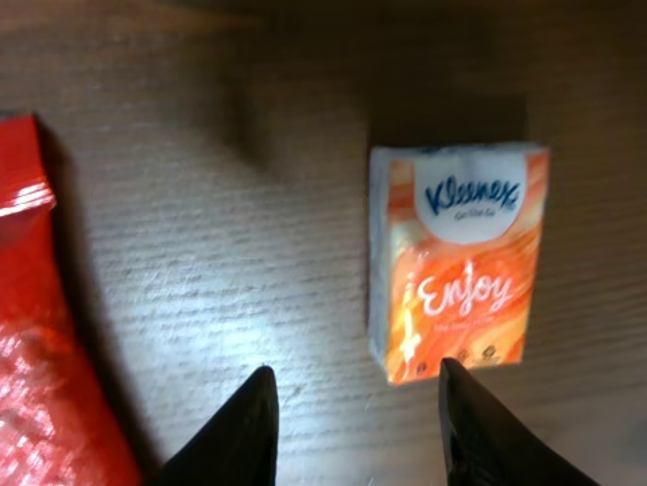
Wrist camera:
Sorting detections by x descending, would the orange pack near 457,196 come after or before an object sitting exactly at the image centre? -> before
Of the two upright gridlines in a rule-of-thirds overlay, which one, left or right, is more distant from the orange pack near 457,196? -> left
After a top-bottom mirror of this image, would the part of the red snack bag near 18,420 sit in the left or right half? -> left
